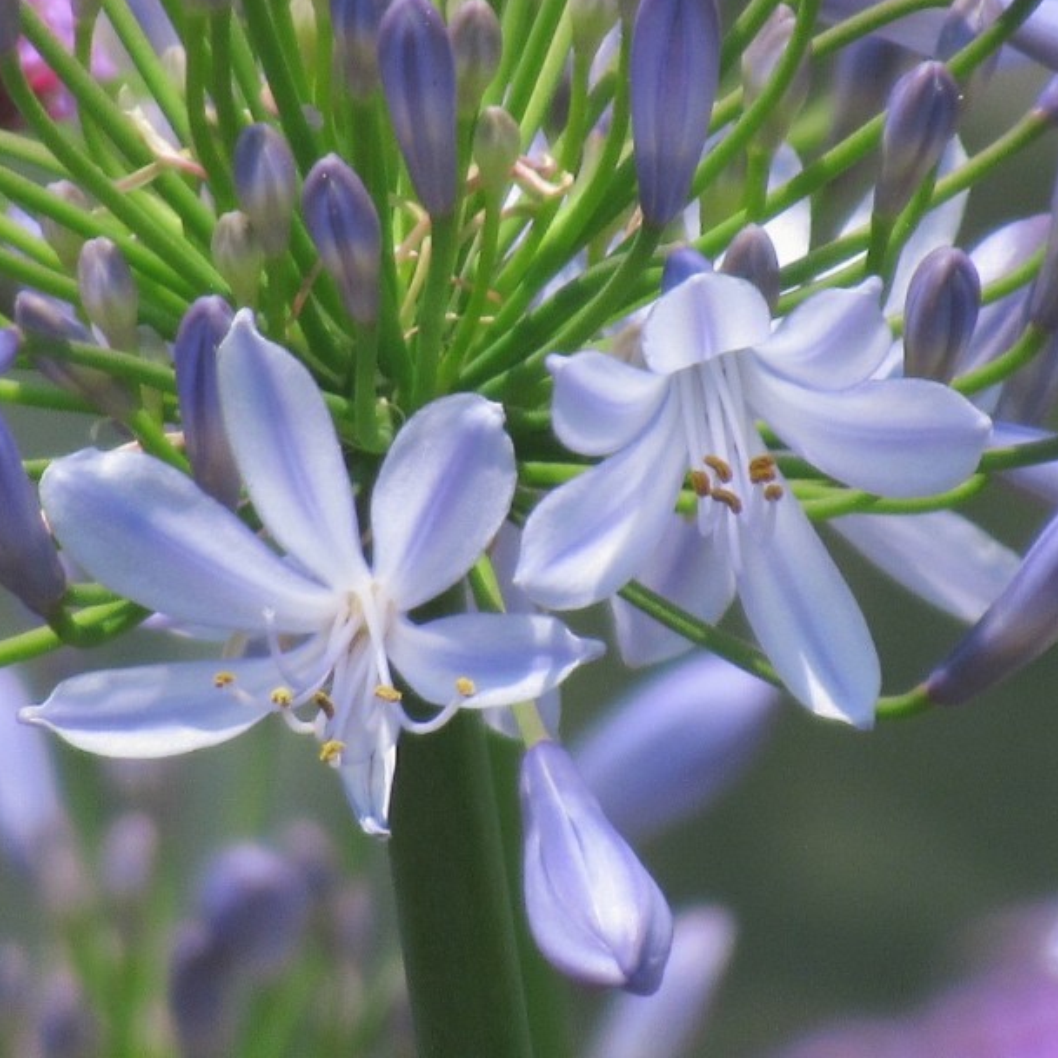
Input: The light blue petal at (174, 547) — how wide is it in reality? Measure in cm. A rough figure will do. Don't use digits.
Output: One centimetre.
